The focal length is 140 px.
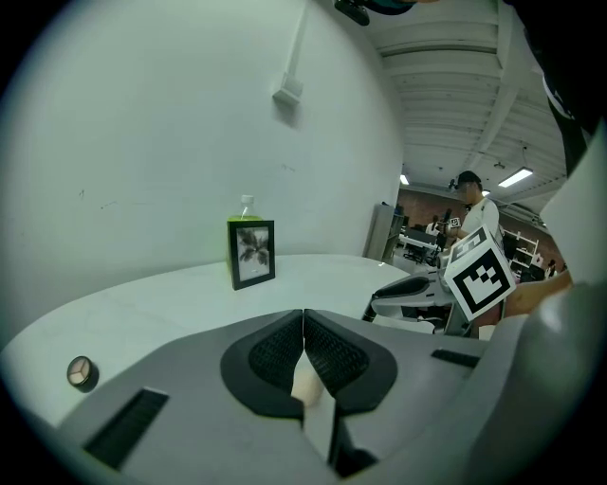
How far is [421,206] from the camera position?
4.36 m

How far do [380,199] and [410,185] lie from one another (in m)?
4.83

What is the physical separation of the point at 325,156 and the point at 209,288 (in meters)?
0.67

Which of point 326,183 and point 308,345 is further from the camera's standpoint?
point 326,183

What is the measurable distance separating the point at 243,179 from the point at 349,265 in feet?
1.57

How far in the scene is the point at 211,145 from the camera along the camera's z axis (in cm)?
29.5

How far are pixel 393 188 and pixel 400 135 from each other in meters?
0.78

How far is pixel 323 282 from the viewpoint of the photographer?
1.304ft

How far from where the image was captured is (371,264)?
575 millimetres

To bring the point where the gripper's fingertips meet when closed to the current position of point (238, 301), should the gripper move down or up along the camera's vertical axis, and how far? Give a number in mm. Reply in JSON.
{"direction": "down", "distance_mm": 75}

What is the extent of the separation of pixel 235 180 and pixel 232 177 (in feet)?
0.04

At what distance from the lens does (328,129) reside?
1.823 ft

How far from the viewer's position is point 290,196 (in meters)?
0.53

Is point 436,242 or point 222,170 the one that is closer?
point 222,170

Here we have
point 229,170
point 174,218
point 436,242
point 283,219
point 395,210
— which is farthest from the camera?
point 436,242

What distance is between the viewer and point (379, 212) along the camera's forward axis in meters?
1.18

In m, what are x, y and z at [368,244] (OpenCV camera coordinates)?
(0.645, 0.041, 1.336)

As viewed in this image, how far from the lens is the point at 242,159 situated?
366mm

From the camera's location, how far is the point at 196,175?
0.30m

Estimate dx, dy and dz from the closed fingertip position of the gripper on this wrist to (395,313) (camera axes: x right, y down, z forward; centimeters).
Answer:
(12.3, 5.0, 6.1)

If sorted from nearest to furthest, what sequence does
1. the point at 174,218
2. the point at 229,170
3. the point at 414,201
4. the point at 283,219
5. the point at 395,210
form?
the point at 174,218, the point at 229,170, the point at 283,219, the point at 395,210, the point at 414,201

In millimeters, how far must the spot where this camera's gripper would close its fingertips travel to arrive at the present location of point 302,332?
22

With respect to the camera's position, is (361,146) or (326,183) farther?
(361,146)

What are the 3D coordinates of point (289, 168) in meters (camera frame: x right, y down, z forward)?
(-0.048, -0.266, 0.488)

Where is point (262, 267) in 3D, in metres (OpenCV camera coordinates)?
(-0.102, 0.068, 0.350)

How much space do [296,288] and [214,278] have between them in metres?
0.21

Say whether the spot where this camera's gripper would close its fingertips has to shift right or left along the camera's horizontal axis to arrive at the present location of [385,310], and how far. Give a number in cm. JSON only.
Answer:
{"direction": "right", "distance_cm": 11.2}
